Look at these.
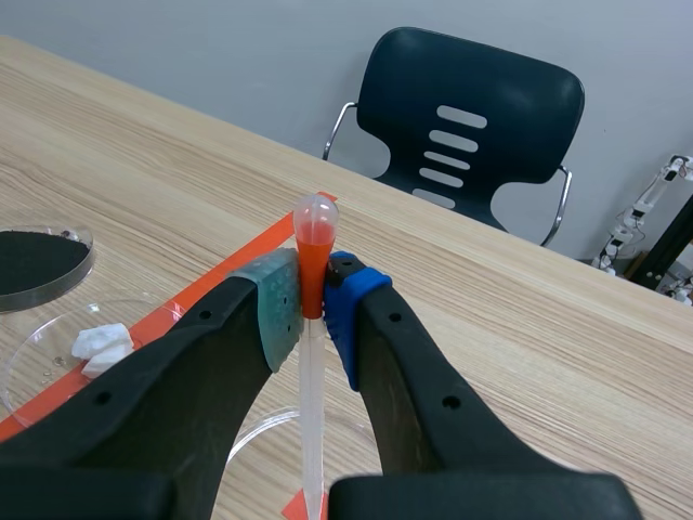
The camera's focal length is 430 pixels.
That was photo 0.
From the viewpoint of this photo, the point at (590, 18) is 1.014 m away.
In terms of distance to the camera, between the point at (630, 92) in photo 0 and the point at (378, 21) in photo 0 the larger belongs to the point at (630, 92) in photo 0.
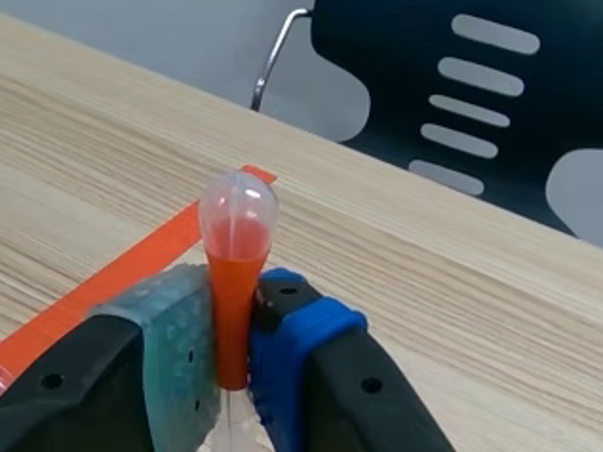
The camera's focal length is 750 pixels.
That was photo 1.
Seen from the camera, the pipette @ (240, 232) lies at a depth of 0.114 m.
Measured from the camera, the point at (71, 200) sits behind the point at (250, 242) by 0.240 m.
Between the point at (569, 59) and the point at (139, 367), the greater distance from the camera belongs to the point at (569, 59).
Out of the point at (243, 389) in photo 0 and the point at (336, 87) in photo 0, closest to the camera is the point at (243, 389) in photo 0.
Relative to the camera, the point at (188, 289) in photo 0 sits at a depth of 0.277 m.
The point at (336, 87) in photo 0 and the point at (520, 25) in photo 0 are 0.461 m apart.
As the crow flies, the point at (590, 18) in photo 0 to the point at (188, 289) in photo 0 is 1.172 m.
